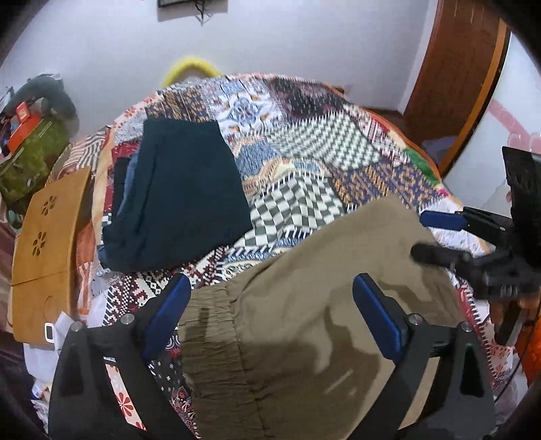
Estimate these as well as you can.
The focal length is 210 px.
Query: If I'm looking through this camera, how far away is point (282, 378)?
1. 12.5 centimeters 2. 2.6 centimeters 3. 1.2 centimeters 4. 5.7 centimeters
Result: 1. 12.5 centimeters
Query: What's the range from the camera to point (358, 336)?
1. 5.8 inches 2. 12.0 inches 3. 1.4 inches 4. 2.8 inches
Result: 1. 5.8 inches
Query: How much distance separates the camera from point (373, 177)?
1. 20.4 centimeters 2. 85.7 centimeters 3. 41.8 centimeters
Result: 3. 41.8 centimeters
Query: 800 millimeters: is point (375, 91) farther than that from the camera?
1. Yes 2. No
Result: 1. Yes
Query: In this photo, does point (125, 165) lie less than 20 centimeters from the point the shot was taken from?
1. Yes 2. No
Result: 2. No
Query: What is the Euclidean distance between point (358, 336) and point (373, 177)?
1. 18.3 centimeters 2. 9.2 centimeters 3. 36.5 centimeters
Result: 3. 36.5 centimeters
